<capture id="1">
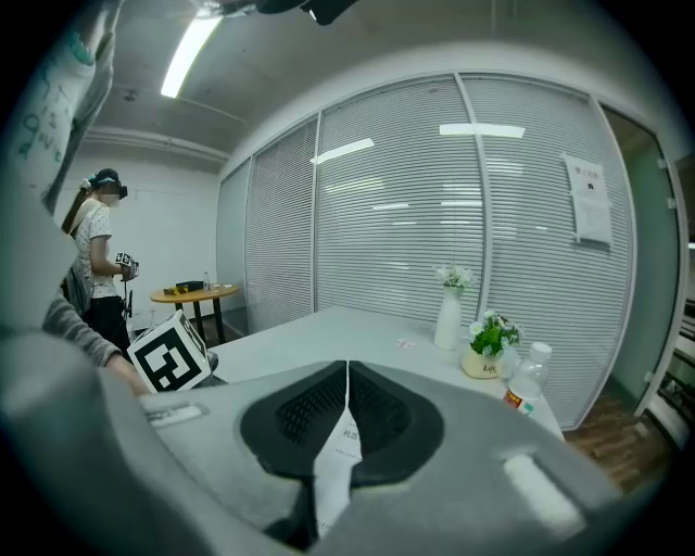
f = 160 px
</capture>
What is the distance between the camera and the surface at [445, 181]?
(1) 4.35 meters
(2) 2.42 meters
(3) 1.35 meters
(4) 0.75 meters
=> (4) 0.75 meters
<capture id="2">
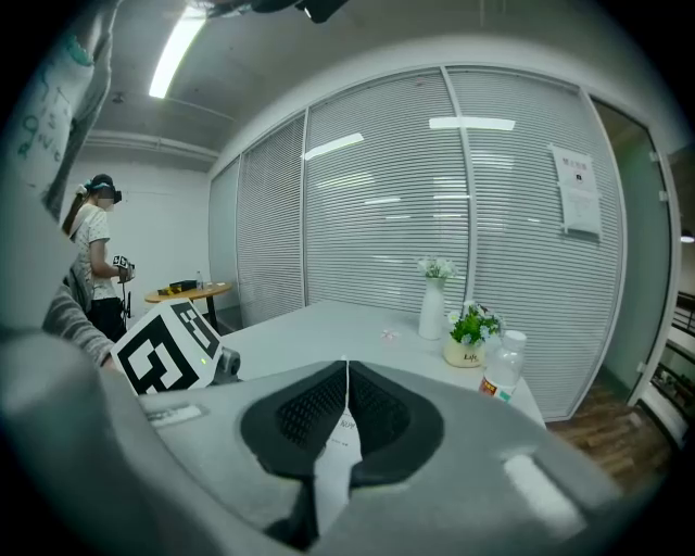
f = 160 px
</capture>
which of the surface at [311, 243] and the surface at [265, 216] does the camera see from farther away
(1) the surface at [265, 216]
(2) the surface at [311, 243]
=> (1) the surface at [265, 216]
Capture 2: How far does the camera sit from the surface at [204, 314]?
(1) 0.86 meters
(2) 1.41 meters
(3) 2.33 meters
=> (3) 2.33 meters
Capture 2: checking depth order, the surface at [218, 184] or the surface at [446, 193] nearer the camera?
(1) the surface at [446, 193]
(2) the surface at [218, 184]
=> (1) the surface at [446, 193]
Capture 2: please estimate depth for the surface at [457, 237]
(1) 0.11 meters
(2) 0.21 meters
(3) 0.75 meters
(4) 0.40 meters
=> (3) 0.75 meters
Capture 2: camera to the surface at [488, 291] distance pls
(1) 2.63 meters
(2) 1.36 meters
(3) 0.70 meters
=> (3) 0.70 meters
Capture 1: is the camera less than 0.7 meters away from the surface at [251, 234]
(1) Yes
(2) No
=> (2) No
